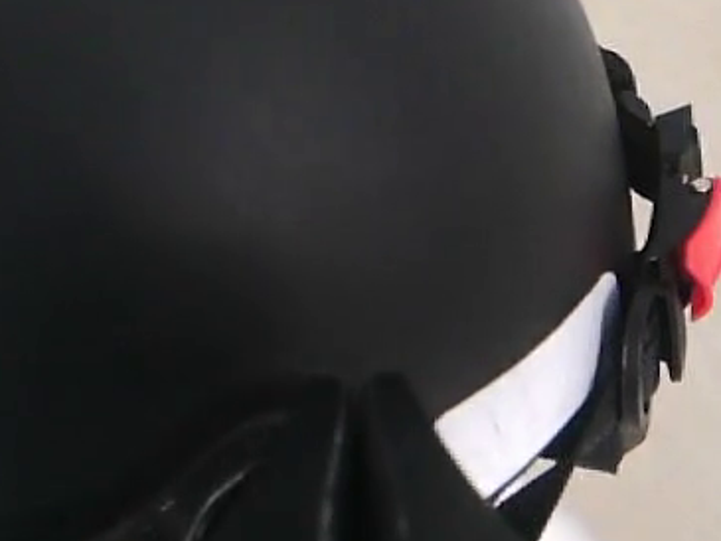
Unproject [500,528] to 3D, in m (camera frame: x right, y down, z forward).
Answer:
(0.012, 0.022, 0.085)

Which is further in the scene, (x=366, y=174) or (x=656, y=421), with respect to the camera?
(x=656, y=421)

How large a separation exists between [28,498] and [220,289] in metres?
0.03

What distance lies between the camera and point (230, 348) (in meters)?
0.12

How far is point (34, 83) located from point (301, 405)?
51 mm

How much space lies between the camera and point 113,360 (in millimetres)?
113

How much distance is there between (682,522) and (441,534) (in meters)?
0.39

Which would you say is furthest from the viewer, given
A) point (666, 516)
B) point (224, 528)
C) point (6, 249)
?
point (666, 516)

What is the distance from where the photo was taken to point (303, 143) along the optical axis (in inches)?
4.86

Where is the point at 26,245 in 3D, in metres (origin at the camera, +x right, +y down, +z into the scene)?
(-0.039, -0.003, 0.113)

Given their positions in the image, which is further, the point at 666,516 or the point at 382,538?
the point at 666,516

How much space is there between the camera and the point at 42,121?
0.12m

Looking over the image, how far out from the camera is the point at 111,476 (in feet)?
0.37

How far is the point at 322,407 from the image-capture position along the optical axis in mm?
107

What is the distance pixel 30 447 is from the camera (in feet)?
0.36

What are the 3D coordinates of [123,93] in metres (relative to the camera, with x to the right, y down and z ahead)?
(-0.029, -0.022, 0.119)

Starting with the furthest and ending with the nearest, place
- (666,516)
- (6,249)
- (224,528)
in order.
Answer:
1. (666,516)
2. (6,249)
3. (224,528)

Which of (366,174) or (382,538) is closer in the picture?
(382,538)

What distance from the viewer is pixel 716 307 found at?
1.645ft

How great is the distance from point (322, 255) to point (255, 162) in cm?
1.4

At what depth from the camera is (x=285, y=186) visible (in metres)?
0.12

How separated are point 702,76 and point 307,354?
55.4 centimetres

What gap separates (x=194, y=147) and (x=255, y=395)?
31 millimetres
